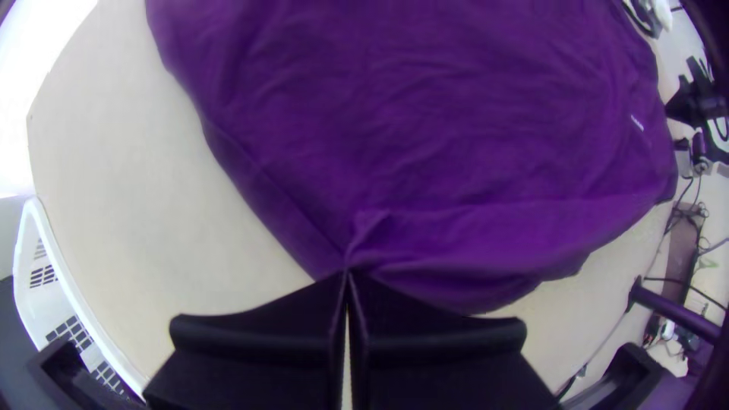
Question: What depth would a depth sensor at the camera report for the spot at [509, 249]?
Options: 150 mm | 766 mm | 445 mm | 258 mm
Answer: 150 mm

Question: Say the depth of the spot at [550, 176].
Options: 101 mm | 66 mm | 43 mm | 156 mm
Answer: 156 mm

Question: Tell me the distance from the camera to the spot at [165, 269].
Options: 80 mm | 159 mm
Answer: 159 mm

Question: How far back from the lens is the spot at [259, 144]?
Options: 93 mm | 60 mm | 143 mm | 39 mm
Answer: 143 mm

